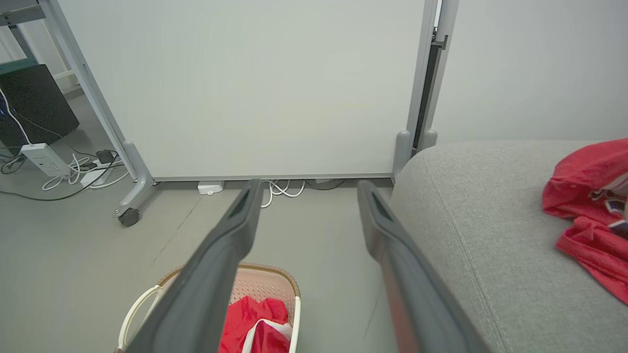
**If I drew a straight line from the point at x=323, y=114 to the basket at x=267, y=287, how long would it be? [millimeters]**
497mm

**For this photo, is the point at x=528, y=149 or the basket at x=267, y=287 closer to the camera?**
the point at x=528, y=149

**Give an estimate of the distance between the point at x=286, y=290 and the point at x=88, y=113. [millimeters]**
2496mm

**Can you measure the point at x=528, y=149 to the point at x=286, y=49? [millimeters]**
578mm

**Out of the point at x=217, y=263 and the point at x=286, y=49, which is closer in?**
the point at x=217, y=263

